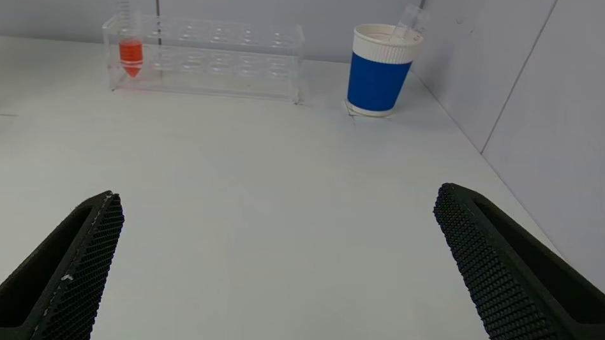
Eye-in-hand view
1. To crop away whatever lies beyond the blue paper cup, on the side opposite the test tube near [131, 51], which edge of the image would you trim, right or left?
right
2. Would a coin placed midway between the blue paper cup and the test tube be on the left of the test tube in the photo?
no
